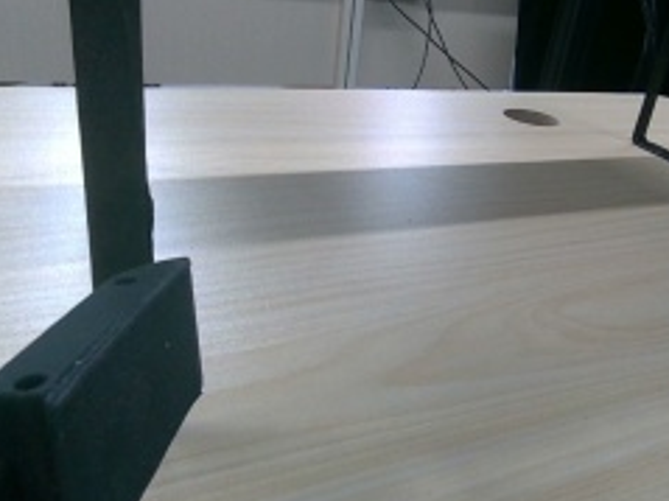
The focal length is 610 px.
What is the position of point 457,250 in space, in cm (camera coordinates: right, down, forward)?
(6.5, 0.0, 31.2)

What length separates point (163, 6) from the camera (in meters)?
1.426

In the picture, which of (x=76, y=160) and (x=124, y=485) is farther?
(x=76, y=160)

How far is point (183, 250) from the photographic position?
28.6 centimetres

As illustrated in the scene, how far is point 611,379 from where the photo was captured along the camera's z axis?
0.227m

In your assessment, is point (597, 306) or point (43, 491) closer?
point (43, 491)

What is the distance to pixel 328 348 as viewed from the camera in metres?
0.230

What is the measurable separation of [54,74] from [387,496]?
149.3 centimetres

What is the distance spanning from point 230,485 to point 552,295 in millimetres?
177

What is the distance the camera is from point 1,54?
138.9 centimetres

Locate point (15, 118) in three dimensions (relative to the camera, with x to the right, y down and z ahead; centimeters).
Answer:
(-20.6, -8.6, 41.6)

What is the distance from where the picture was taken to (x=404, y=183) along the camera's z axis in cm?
38.9

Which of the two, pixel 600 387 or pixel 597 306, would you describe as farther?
pixel 597 306

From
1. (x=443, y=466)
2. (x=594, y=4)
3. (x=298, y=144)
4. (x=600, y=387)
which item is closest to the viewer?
(x=443, y=466)

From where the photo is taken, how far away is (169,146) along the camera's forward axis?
39.9cm

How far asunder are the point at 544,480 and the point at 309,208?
199 millimetres

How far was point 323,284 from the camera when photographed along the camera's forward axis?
0.887 feet

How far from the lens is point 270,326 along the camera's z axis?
239 mm

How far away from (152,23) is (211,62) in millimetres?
156

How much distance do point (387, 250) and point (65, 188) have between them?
0.561 ft

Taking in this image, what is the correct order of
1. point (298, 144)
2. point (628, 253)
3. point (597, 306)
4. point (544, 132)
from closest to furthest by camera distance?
point (597, 306) → point (628, 253) → point (298, 144) → point (544, 132)

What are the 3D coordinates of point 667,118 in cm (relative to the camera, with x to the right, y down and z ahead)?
(38.6, -15.3, 66.6)

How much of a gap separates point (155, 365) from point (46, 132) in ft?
1.193
